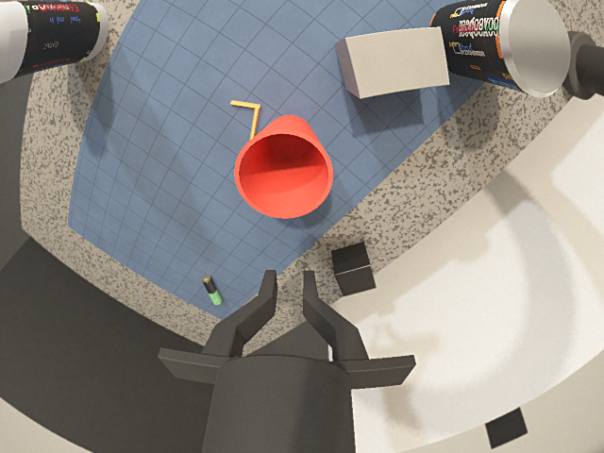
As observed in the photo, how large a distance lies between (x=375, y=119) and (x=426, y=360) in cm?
51.4

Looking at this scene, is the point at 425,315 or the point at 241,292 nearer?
the point at 241,292

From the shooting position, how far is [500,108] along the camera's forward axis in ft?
0.692

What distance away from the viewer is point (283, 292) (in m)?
0.373

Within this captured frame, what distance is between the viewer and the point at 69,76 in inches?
7.21

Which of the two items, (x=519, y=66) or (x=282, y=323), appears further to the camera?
(x=282, y=323)

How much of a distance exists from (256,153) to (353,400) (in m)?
0.638

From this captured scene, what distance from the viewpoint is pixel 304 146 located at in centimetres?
24.4

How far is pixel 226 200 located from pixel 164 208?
0.271 feet

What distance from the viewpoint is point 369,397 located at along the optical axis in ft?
1.754

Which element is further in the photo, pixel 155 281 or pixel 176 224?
pixel 155 281

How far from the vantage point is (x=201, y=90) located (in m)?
0.212

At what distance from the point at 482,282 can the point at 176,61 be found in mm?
649

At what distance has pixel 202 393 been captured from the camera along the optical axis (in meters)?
0.471

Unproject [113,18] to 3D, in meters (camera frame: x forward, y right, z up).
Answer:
(0.156, -0.187, 0.207)

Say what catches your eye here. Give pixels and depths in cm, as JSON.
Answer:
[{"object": "cube", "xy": [353, 269], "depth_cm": 28.7}, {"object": "can", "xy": [506, 43], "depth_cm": 9.4}, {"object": "cup", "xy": [284, 169], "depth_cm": 23.5}, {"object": "block", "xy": [393, 61], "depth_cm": 14.7}, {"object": "battery", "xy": [211, 290], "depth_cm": 35.3}, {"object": "hex key", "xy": [255, 116], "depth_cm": 22.6}]

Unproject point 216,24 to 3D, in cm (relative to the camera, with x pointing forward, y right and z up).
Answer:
(17.6, -7.5, 17.7)

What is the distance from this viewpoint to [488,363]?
36.9cm
